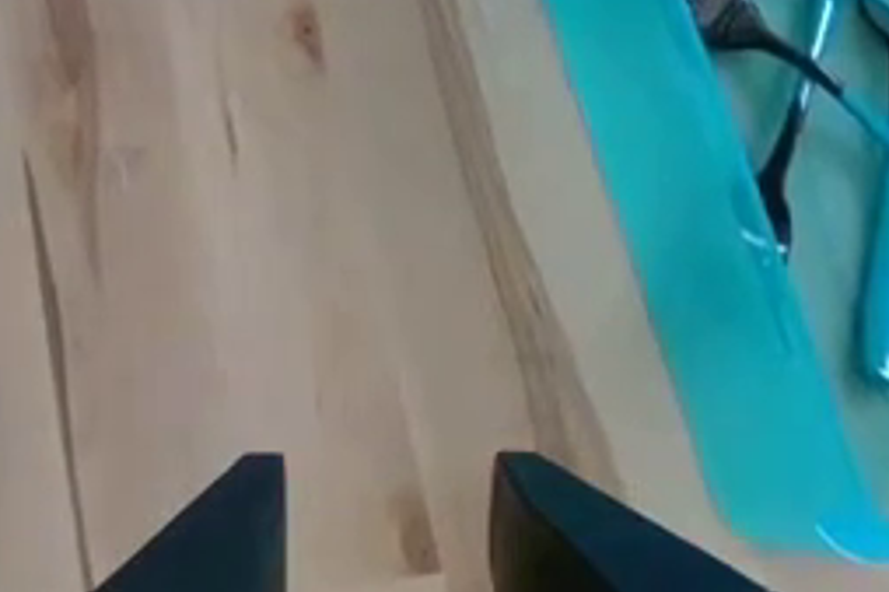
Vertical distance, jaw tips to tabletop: 17 cm
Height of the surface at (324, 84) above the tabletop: 0 cm
